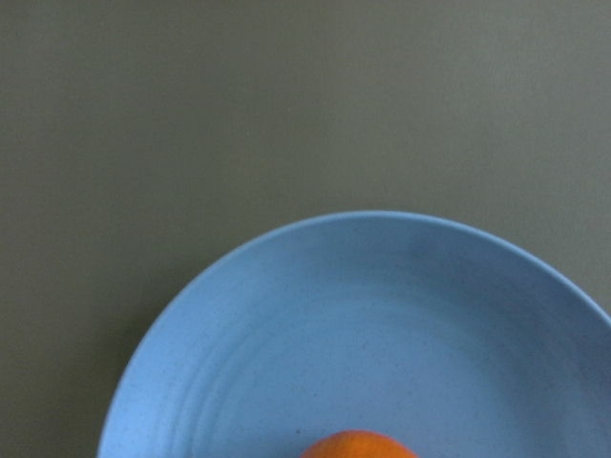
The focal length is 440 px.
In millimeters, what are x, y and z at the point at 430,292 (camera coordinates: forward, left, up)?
(195, -55, -29)

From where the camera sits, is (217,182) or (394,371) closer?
(394,371)

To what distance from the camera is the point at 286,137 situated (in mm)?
226

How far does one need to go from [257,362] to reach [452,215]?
0.371ft

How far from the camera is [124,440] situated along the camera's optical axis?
0.18 meters

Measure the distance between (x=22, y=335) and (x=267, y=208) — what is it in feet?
0.47

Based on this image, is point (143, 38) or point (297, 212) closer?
point (297, 212)

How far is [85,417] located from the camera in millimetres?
214

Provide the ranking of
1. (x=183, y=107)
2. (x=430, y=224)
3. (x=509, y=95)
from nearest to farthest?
(x=430, y=224) → (x=509, y=95) → (x=183, y=107)

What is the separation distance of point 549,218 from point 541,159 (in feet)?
0.09

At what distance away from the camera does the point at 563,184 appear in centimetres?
20.4

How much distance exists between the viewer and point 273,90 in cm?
23.2

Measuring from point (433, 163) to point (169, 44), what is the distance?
0.520 ft

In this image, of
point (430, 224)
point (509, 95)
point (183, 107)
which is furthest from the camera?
point (183, 107)

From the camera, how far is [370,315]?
20.0 centimetres

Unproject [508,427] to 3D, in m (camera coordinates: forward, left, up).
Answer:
(0.184, -0.084, -0.084)

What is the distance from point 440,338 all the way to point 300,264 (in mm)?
70

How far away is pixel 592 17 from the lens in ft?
0.71

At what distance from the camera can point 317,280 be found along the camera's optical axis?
0.654ft

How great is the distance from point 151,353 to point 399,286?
111mm

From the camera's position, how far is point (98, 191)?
0.771ft

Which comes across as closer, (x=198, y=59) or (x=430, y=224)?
(x=430, y=224)

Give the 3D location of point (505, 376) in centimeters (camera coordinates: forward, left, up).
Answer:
(18.7, -8.4, -6.3)
